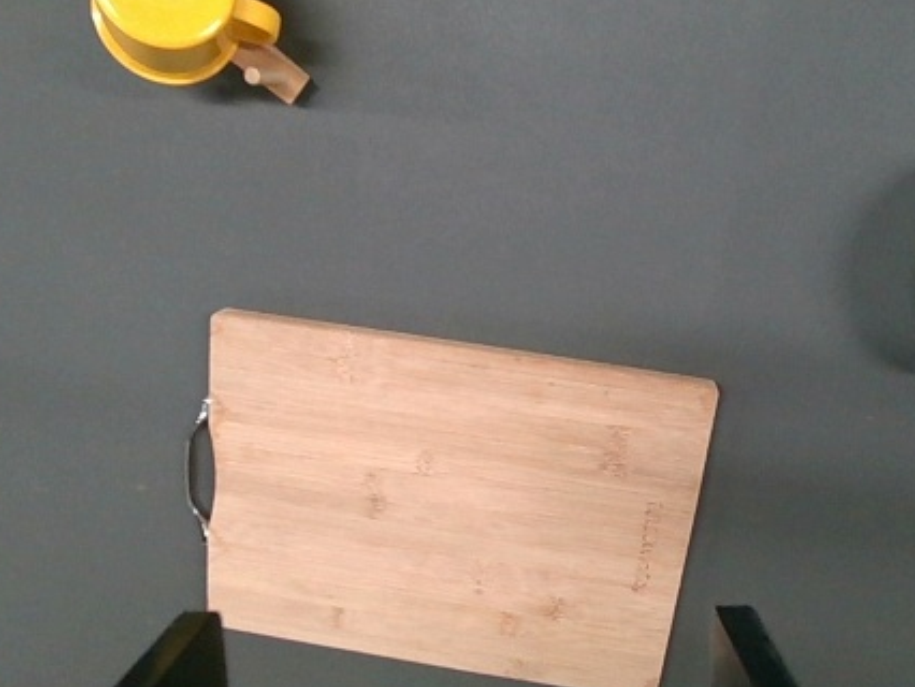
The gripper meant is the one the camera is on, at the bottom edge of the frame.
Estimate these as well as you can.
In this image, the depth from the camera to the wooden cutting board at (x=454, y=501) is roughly 56.0 cm.
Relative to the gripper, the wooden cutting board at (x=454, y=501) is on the left.
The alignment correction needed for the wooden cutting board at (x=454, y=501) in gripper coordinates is 3.7 cm left and 7.5 cm down.
